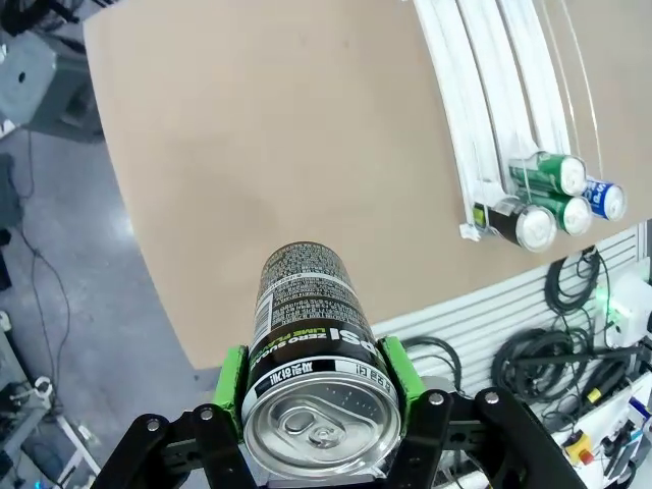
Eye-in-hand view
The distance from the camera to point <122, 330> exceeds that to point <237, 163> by 98.1 centimeters.
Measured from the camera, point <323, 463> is 10.9 centimeters away.
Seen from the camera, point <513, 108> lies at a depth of 48.2 centimeters.
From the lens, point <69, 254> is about 136.0 centimeters away.
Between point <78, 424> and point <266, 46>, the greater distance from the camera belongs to point <78, 424>.
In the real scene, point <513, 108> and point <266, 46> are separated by 37.2 centimeters, point to point.
